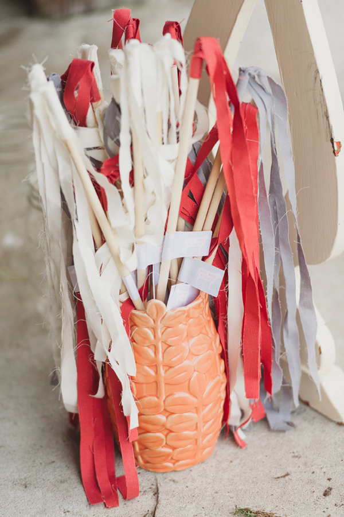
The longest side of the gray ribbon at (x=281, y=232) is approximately 34.6 centimeters.
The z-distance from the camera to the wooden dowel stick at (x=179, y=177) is 63.4 centimeters.
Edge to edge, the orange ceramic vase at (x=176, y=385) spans 11.9 centimeters.
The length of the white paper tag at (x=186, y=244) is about 4.7 centimeters.
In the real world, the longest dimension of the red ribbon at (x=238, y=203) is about 32.7 centimeters.
